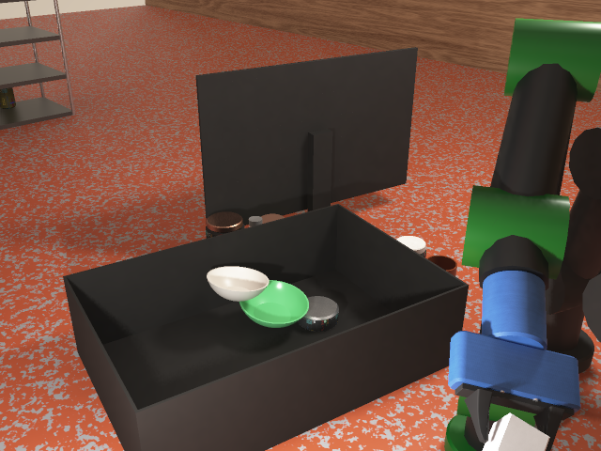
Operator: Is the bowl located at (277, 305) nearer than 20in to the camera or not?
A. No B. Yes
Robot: A
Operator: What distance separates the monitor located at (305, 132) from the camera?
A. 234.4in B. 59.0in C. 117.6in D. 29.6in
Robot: B
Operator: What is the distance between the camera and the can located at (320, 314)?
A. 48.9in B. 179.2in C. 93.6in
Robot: A
